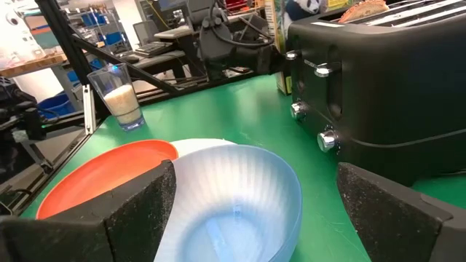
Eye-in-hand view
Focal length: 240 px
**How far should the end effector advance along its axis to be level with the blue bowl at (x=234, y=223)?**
0.108m

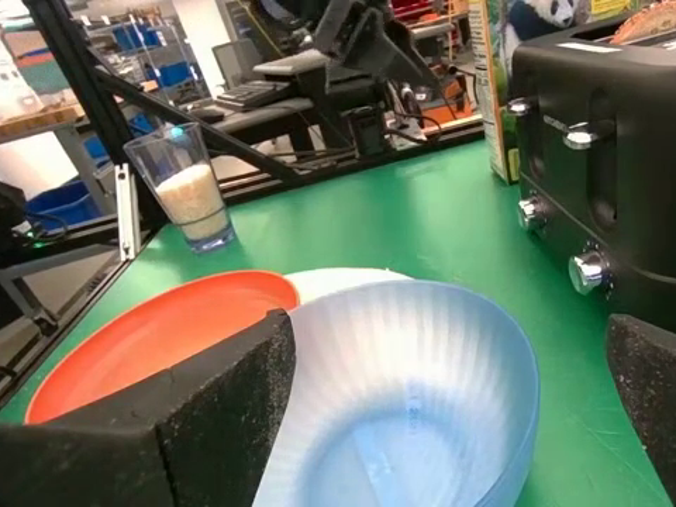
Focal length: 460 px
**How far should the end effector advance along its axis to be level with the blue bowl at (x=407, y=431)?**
0.108m

